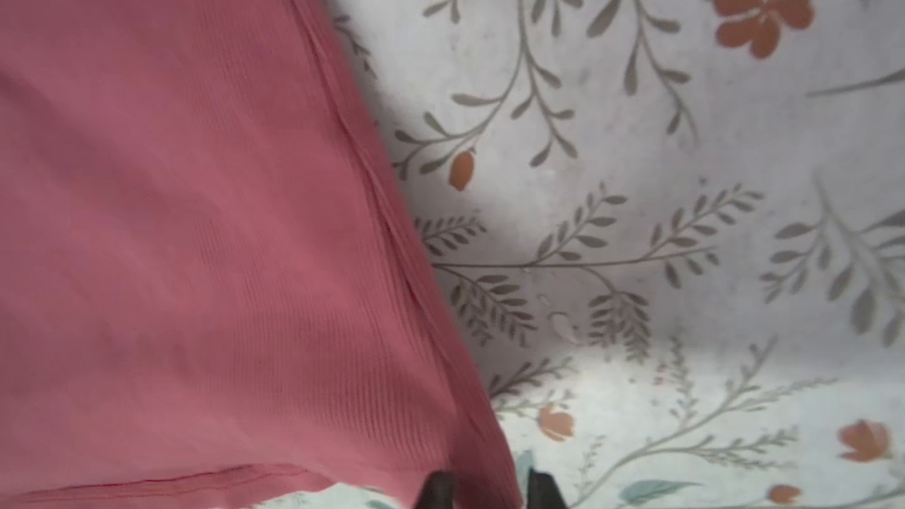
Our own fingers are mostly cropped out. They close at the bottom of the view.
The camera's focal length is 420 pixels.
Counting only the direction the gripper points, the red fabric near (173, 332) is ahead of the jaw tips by 6cm.
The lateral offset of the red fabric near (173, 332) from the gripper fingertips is 11cm left.
